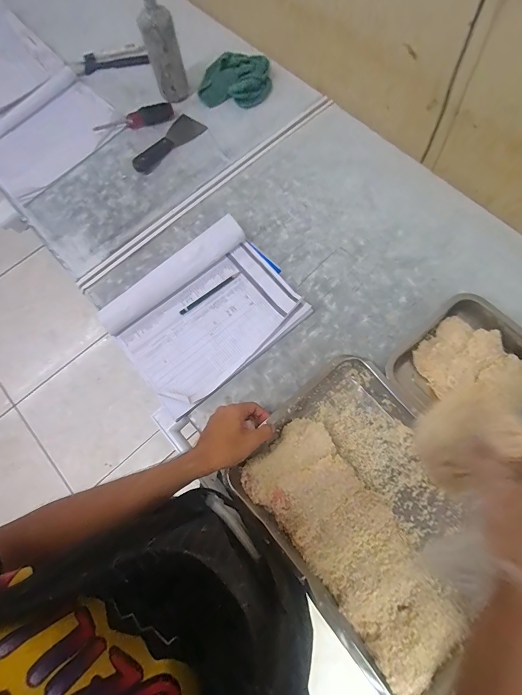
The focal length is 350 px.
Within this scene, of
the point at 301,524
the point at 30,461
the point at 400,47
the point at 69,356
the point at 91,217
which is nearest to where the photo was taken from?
the point at 301,524

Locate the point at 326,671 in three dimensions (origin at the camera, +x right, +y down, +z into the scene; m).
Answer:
(0.217, 1.073, 1.145)

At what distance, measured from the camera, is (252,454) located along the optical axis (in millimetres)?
533

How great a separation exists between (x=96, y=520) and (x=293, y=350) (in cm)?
37.2

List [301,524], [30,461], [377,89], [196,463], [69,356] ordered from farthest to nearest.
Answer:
[69,356], [30,461], [377,89], [301,524], [196,463]

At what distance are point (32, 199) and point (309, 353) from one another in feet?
2.190

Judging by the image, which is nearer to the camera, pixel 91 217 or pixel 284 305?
pixel 284 305

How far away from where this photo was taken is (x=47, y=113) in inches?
32.24

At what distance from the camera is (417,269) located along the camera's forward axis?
0.633 m

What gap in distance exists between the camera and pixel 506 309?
615 millimetres

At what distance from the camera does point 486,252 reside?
63.3cm

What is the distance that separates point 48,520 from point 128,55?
1033 millimetres

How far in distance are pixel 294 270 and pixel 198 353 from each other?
23.2 centimetres

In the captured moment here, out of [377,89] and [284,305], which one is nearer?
[284,305]

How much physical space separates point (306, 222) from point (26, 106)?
699 mm

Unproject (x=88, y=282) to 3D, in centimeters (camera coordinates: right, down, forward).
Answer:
(-33.0, -12.4, 66.0)

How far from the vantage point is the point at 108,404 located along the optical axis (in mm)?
1448

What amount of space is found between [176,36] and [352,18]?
45.9 centimetres

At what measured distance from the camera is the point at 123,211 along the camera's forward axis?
70.7cm

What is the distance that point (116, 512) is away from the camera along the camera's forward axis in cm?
37.9

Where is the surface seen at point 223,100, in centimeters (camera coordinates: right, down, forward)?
(-8.5, -55.8, 78.2)

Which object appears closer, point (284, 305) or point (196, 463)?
point (196, 463)

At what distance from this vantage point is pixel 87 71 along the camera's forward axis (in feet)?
2.721
